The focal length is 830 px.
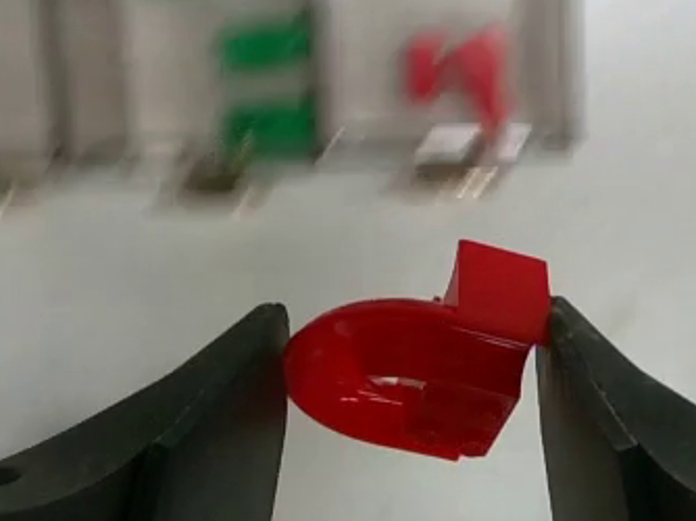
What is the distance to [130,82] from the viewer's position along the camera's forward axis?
31.2cm

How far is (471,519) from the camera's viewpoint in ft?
1.125

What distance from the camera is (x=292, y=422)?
1.114 ft

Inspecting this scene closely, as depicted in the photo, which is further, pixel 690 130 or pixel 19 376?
pixel 19 376

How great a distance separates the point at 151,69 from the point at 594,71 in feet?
0.539

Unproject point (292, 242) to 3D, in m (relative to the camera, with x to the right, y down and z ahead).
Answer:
(-0.020, -0.007, 0.322)

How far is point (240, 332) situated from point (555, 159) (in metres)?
0.206

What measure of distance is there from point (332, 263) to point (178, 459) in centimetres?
23.7

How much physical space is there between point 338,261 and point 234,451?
215 mm

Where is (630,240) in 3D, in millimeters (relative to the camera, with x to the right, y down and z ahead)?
(109, -7, 309)

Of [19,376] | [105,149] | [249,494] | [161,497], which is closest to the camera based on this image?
[161,497]

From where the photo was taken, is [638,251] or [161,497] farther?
[638,251]

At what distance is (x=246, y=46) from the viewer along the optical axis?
0.995ft

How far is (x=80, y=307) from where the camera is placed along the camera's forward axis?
0.336m

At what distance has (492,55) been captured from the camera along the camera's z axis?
0.287 m

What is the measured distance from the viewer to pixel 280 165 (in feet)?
1.034

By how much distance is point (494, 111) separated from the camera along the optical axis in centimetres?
29.4

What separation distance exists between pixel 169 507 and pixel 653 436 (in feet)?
0.161

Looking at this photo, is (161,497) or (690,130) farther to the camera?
(690,130)

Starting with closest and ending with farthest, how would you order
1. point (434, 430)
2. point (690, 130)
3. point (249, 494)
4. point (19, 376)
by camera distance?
point (249, 494)
point (434, 430)
point (690, 130)
point (19, 376)

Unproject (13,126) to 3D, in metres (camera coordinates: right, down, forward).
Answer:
(-0.124, -0.051, 0.321)

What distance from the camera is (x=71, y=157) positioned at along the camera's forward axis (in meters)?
0.322

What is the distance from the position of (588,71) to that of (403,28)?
0.232 ft
